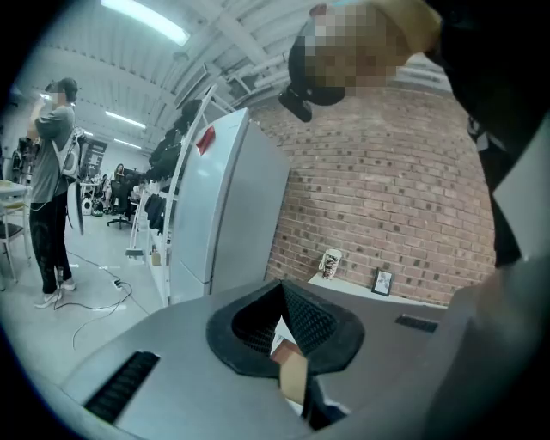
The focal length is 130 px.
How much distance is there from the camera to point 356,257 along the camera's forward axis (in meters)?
0.722

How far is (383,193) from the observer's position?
67.1 cm

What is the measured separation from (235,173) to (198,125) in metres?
0.682

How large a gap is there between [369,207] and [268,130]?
1203 millimetres

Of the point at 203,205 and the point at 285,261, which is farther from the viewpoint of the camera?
the point at 285,261

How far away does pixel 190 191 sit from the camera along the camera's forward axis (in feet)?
2.101

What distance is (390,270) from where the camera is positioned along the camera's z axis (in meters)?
0.601

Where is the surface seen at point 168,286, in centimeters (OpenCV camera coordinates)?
(-86.8, 54.5, 77.1)

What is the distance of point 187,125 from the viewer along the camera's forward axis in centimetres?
72.1

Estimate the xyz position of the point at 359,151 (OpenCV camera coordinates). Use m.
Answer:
(0.570, -0.462, 0.761)

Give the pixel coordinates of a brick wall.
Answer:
(405, 198)

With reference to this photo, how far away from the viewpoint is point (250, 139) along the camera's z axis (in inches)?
22.72

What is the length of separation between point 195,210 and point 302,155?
876mm

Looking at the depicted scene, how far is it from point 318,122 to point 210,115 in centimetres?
96.9

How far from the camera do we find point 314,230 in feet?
2.890

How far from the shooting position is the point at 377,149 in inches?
27.41

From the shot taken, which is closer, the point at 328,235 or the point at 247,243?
the point at 247,243

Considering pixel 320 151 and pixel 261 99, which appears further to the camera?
pixel 261 99
